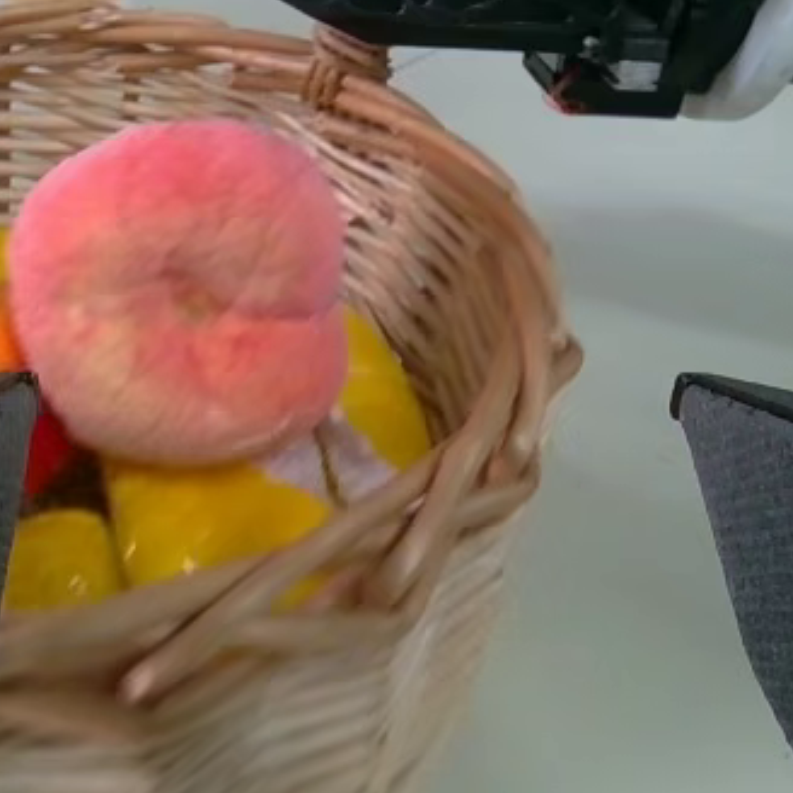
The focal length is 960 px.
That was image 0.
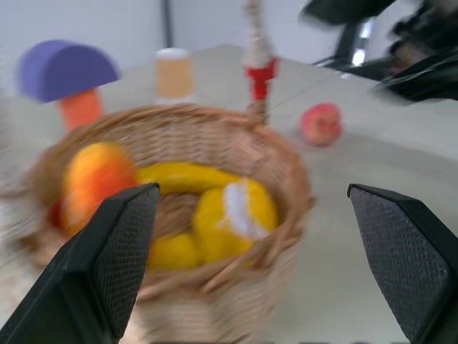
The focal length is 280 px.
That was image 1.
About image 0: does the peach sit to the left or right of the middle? Left
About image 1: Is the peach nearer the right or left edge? Right
